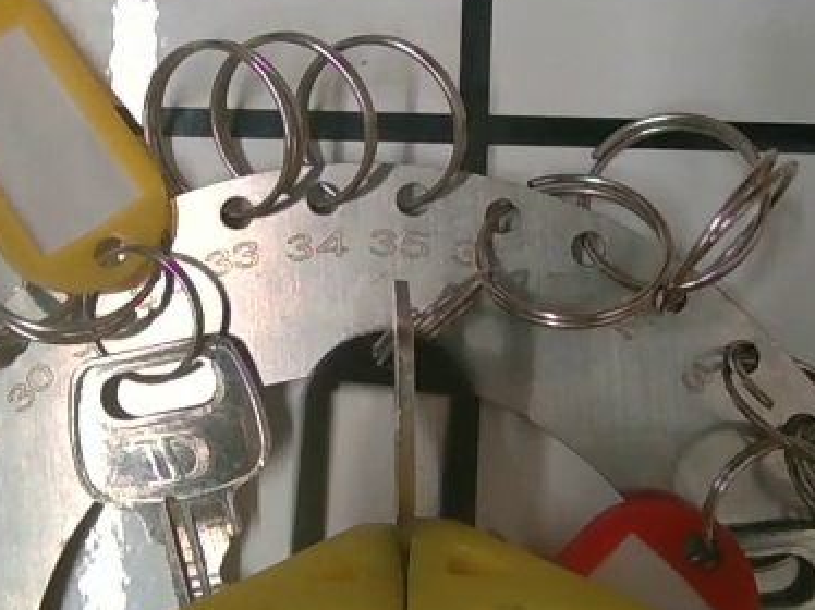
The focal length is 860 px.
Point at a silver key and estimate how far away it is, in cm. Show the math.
Pixel: (173, 465)
Endpoints: (87, 491), (264, 457)
Span in the image = √((264 - 87)² + (491 - 457)²) = 180 px
Physical span ≈ 2.4 cm
Depth = focal length · physical span / span in the image = 860 · 2.4 / 180 = 11.5 cm
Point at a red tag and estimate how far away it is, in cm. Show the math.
Pixel: (633, 550)
Endpoints: (594, 519), (756, 597)
Span in the image = √((756 - 594)² + (597 - 519)²) = 180 px
Physical span ≈ 2.1 cm
Depth = focal length · physical span / span in the image = 860 · 2.1 / 180 = 10.0 cm
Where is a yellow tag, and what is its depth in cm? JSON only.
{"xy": [27, 131], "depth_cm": 11.2}
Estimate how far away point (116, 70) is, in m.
0.116
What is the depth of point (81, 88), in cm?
11.3
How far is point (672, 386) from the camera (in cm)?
10.9
